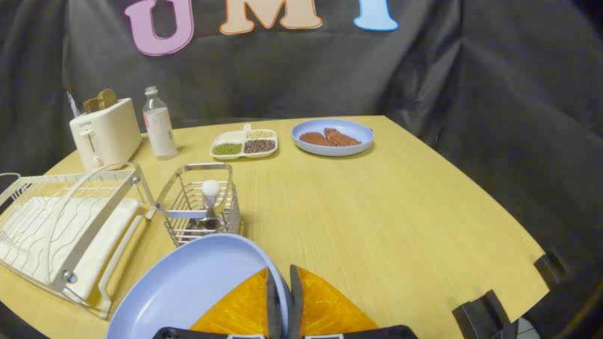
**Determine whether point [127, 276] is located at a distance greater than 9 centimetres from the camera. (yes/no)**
yes

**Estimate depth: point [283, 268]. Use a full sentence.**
Along the camera's viewing axis, point [283, 268] is 27.2 centimetres out.

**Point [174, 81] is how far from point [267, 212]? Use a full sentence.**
Between point [267, 212] and point [174, 81], the distance is 70.7 centimetres.

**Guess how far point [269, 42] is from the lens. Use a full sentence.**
Point [269, 42] is at a depth of 71.8 centimetres.

